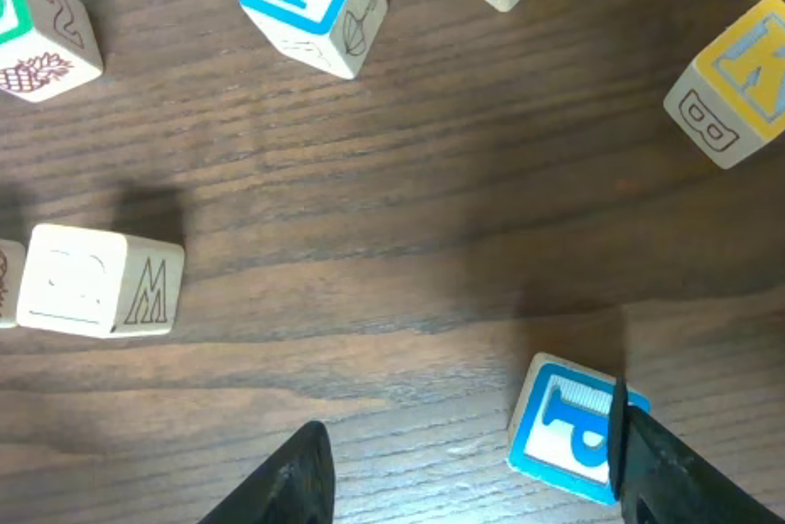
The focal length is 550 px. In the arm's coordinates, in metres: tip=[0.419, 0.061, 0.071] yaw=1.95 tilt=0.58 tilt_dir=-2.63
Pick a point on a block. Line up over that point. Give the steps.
Block: pixel (763, 73)
Where the gripper would land: (481, 411)
Gap right in the image ≈ 0.076 m
Gap up in the image ≈ 0.091 m
Image right, in the arm's axes = (cos(yaw), sin(yaw)) = (cos(1.95), sin(1.95)) = (-0.370, 0.929)
Image up, in the arm's axes = (-sin(yaw), cos(yaw)) = (-0.929, -0.370)
Move = gap right × image right + gap up × image up = 0.076 × (-0.370, 0.929) + 0.091 × (-0.929, -0.370) = (-0.113, 0.037) m
Target = tip + move = (0.419, 0.061) + (-0.113, 0.037) = (0.306, 0.098) m
Distance to move = √((-0.113)² + 0.037²) = 0.119 m
Lined up already (within 0.02 m)? 0.119 ≥ 0.02, so no
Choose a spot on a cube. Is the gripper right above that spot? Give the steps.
Cube: pixel (314, 4)
Where the gripper would land: (481, 411)
Gap right in the image ≈ -0.046 m
Gap up in the image ≈ 0.116 m
Image right, in the arm's axes = (cos(yaw), sin(yaw)) = (cos(1.95), sin(1.95)) = (-0.370, 0.929)
Image up, in the arm's axes = (-sin(yaw), cos(yaw)) = (-0.929, -0.370)
Move = gap right × image right + gap up × image up = -0.046 × (-0.370, 0.929) + 0.116 × (-0.929, -0.370) = (-0.091, -0.086) m
Target = tip + move = (0.419, 0.061) + (-0.091, -0.086) = (0.328, -0.025) m
Distance to move = √((-0.091)² + (-0.086)²) = 0.125 m
Lined up (within 0.02 m)? 0.125 ≥ 0.02, so no
